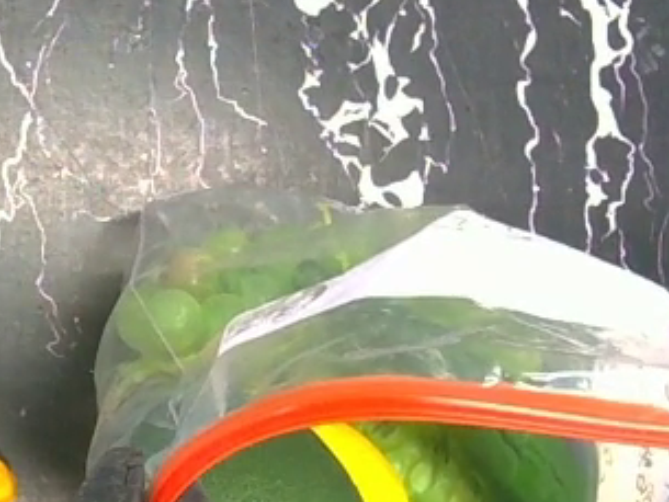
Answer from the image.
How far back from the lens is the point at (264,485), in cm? Depth: 19.0 cm.
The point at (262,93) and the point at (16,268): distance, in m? About 0.112 m apart.
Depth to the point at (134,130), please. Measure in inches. I'd estimate 13.3 in.
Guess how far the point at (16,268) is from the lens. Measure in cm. I'd estimate 31.8 cm.
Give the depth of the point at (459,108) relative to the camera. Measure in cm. The depth is 39.6 cm.
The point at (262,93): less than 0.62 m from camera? Yes.
